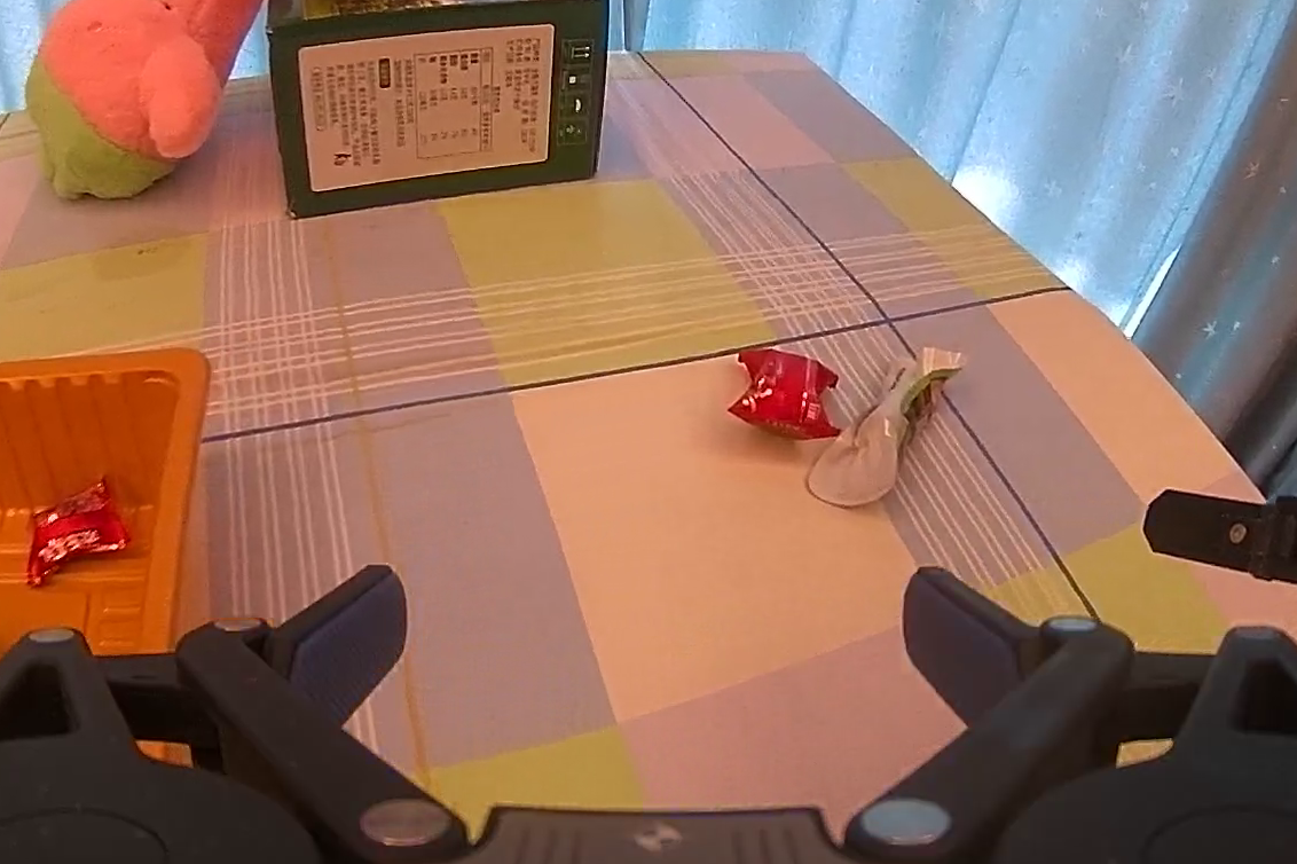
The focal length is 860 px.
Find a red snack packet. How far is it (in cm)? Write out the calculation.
Position in the image: (784, 394)
Edges: (780, 435), (795, 352)
Apparent span = √((795 - 780)² + (435 - 352)²) = 84 px
Real span ≈ 4.1 cm
Distance = focal length × real span / apparent span = 860 × 4.1 / 84 = 42.0 cm
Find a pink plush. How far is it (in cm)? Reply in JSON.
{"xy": [142, 60], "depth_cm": 44.1}
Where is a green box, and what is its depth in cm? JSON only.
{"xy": [440, 105], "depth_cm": 48.5}
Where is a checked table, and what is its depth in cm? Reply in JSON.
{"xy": [704, 552], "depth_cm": 35.4}
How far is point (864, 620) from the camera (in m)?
0.336
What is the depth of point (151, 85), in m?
0.437
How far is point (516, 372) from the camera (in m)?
0.418
